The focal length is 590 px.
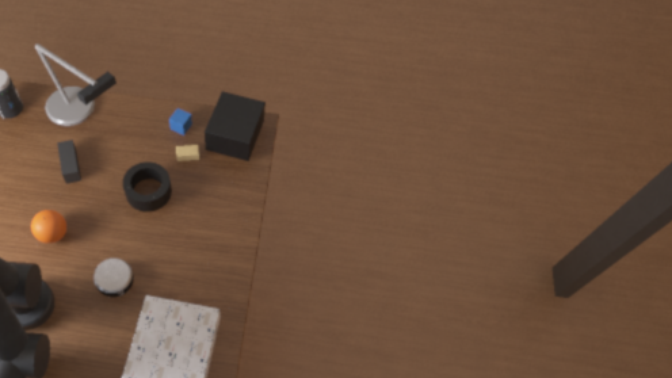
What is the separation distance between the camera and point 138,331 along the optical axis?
44.94 inches

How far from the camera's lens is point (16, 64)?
2.368 metres

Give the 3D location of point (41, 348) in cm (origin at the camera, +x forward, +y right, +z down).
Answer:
(104.6, -57.2, 31.1)

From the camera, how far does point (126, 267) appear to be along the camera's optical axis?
1.232 meters

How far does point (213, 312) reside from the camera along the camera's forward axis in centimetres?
119.1

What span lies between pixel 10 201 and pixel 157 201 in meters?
0.367

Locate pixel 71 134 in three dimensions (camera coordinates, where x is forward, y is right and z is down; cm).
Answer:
(144.1, -68.1, -14.3)

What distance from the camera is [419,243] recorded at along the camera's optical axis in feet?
7.165

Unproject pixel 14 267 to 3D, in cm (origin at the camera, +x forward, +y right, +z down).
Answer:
(104.3, -62.1, 15.0)

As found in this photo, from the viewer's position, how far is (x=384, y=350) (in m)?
1.941

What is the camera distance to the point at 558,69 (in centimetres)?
275.3

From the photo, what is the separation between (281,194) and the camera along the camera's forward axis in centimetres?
220.9

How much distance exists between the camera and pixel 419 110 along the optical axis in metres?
2.526
